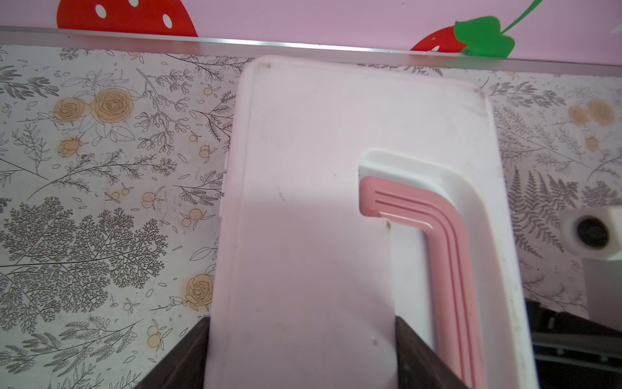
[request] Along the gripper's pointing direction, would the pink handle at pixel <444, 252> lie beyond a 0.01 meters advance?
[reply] yes
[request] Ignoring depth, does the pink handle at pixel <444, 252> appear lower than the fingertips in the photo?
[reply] no
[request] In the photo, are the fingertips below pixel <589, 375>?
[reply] no
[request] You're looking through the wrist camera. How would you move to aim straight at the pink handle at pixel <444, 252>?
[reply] 0.069 meters right / 0.021 meters up
